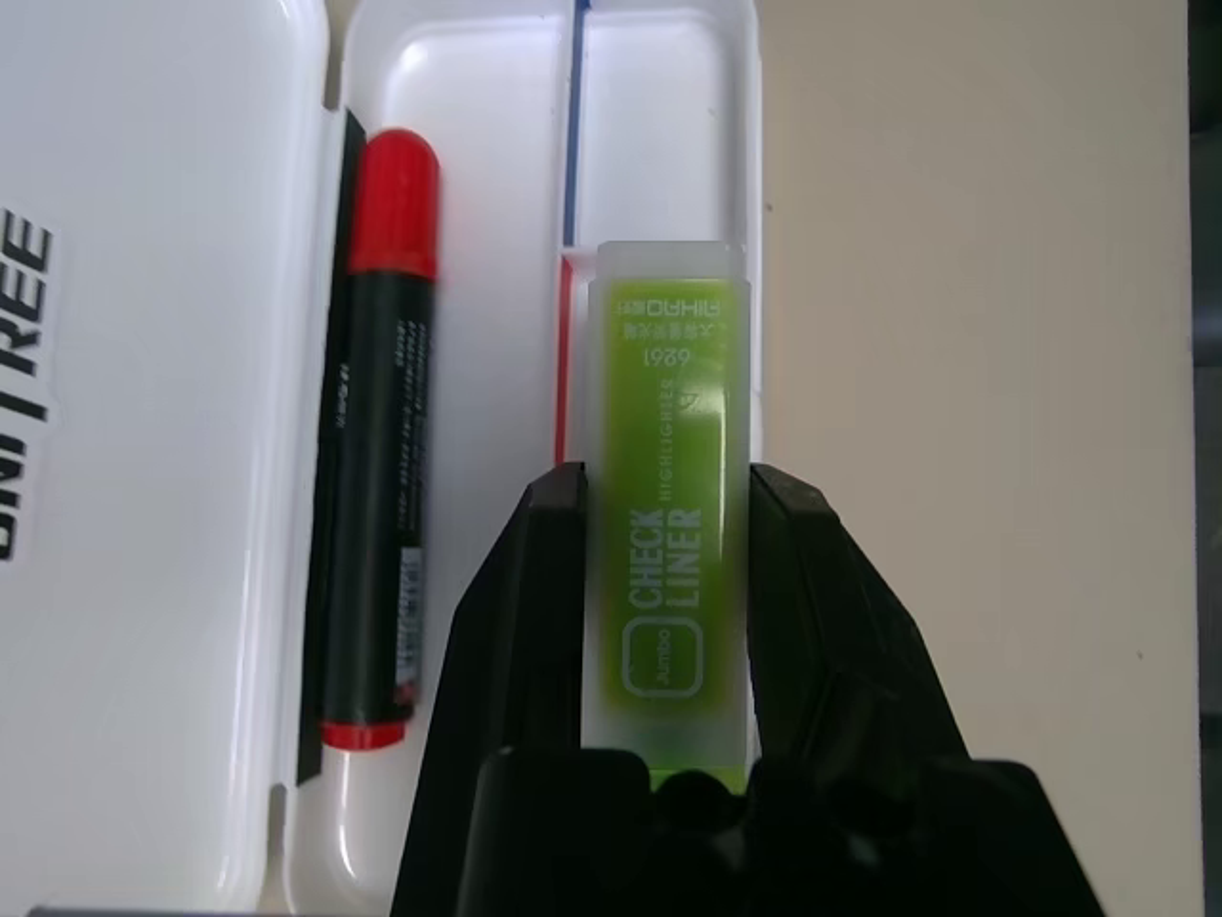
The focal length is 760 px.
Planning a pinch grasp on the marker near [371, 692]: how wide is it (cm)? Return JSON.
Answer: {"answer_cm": 1.6}
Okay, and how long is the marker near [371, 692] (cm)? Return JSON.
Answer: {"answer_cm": 12.5}
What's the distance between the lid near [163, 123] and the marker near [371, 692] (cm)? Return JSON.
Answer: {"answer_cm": 11.1}
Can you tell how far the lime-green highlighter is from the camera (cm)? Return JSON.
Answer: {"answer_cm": 11.0}
